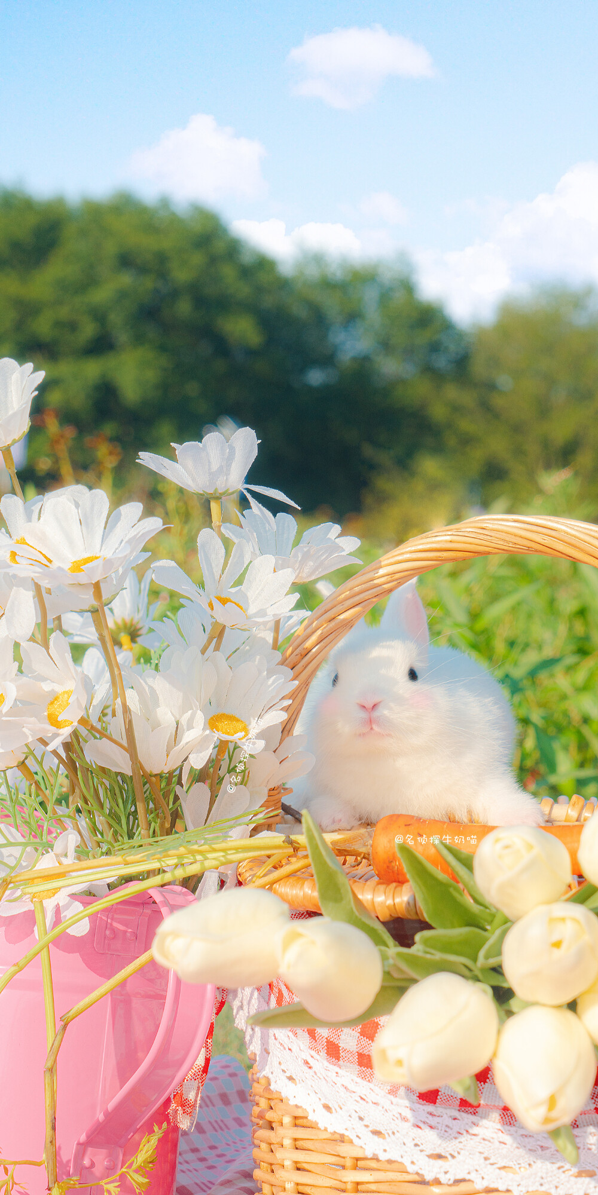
The z-distance from the camera to the tulip leaf seen at x=311, y=1022 is four hundred twenty-seven millimetres.
Along the camera's viewing axis, the flower stem seen at x=124, y=714 is five hundred sixty-eight millimetres out.
The white daisy seen at x=213, y=466 has a depth from the camera of six hundred eight millimetres.
The z-distance from the camera to the carrot seen at x=446, y=833 is five hundred sixty-seven millimetres.
The surface at x=73, y=549 lies at roughly five hundred sixty-two millimetres from the camera.
Measured from the camera, the surface at x=223, y=455 is six hundred eleven millimetres away.
Seen from the camera, the surface at x=120, y=966 lies at a depth of five hundred seventy-eight millimetres.
Measured from the camera, the surface at x=129, y=716 is five hundred sixty-nine millimetres away.
